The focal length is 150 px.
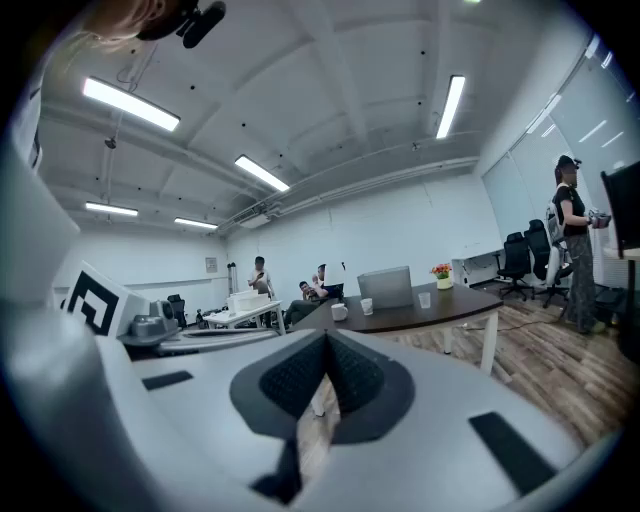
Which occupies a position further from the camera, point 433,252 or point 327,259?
point 327,259

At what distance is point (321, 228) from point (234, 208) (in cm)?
280.5

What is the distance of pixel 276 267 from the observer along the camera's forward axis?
4.353 meters

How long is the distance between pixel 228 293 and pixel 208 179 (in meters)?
4.119

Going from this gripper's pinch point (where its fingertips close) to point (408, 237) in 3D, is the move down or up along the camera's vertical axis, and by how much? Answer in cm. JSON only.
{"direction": "up", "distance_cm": 47.0}

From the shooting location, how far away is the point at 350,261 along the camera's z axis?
3585 mm

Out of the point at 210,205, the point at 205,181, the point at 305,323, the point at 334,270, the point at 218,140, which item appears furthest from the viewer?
the point at 210,205

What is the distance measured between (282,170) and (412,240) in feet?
11.427

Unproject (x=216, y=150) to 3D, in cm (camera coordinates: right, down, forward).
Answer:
(-212.7, -202.0, 213.7)

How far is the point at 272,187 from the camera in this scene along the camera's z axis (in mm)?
3680

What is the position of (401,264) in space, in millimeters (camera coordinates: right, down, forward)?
(1644, 188, 3173)

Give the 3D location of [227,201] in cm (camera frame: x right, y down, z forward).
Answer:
(-282.0, -153.6, 364.4)

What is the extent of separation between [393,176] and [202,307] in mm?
6521

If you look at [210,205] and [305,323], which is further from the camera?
[210,205]

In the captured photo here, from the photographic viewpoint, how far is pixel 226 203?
372.0 cm

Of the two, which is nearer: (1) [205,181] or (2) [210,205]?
(1) [205,181]

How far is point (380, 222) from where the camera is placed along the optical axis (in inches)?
132.65

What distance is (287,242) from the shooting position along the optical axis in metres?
4.256

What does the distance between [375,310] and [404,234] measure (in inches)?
109.30

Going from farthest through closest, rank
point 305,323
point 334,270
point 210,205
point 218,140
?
1. point 210,205
2. point 218,140
3. point 334,270
4. point 305,323

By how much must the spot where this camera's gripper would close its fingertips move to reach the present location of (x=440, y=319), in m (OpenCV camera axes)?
(0.521, 0.237, 0.459)

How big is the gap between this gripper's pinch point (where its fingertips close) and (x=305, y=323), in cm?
91.2

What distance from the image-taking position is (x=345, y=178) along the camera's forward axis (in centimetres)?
350.0

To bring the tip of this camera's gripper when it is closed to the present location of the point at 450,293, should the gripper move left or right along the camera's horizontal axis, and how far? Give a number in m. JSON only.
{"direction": "right", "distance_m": 0.834}

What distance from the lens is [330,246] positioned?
12.396ft

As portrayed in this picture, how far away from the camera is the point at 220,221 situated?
415.4cm

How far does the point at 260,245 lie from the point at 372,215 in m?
3.525
